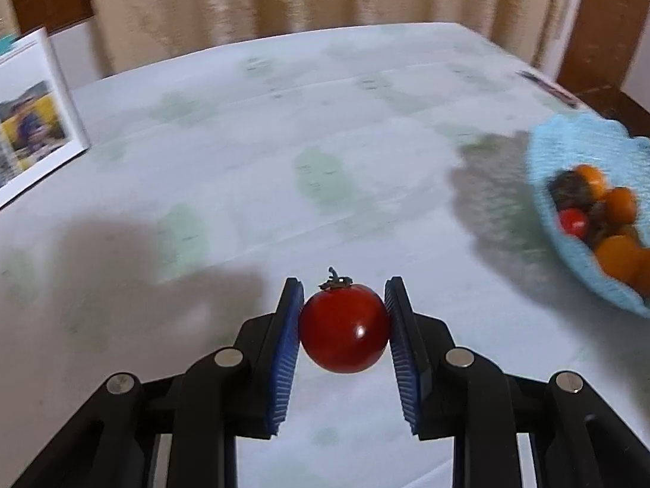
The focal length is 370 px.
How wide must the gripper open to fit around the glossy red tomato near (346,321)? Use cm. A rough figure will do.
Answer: 3
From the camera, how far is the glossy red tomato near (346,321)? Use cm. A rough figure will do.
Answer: 10
